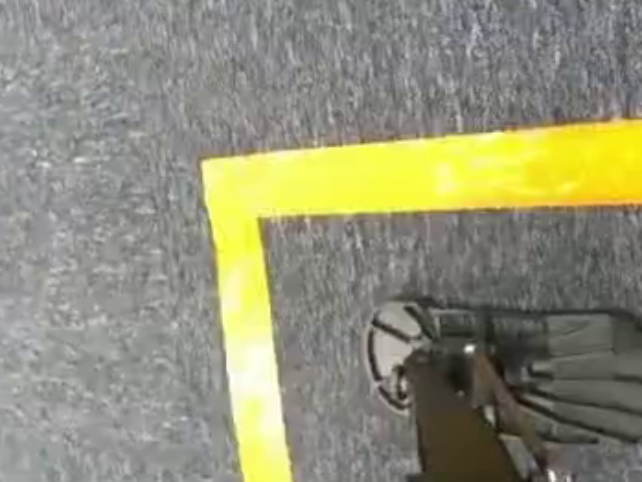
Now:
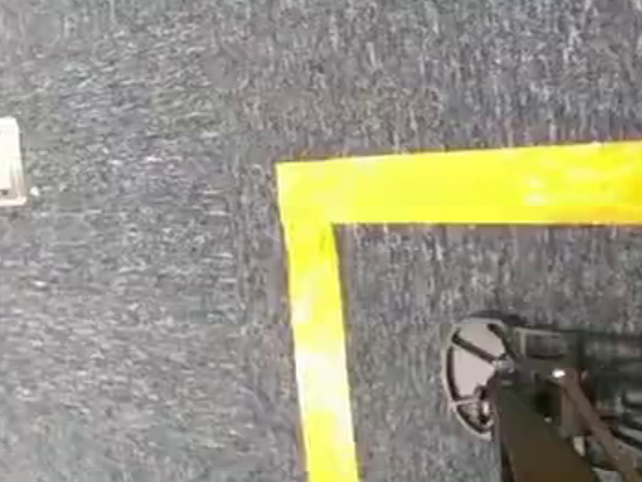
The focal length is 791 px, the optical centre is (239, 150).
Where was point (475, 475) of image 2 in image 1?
[397, 451]
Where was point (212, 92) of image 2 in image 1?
[138, 93]
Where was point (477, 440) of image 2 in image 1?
[397, 417]
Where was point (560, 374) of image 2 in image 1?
[470, 349]
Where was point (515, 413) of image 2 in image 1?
[431, 388]
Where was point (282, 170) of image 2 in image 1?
[207, 167]
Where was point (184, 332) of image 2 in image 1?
[117, 329]
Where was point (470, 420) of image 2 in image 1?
[390, 398]
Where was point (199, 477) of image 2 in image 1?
[135, 472]
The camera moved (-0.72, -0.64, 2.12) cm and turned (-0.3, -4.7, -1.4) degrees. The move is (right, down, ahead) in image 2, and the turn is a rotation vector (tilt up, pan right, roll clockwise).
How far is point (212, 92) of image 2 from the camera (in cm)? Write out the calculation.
Match in image 1: (138, 93)
Lens distortion: small
Corrected for the turn = (138, 93) rotated by (0.3, 4.7, 1.4) degrees = (205, 88)
Disparity in x = 205 − 212 = -7 px, too small to triangulate
Estimated depth ≈ 72.5 cm
